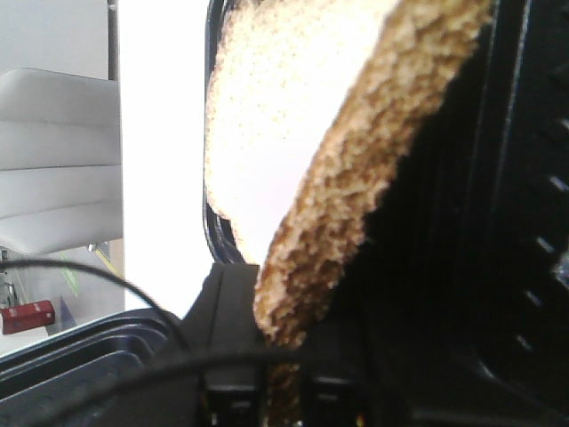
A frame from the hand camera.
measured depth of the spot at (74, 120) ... 1.238 m
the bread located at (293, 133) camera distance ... 0.148 m
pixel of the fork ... not found
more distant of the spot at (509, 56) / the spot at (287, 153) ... the spot at (287, 153)
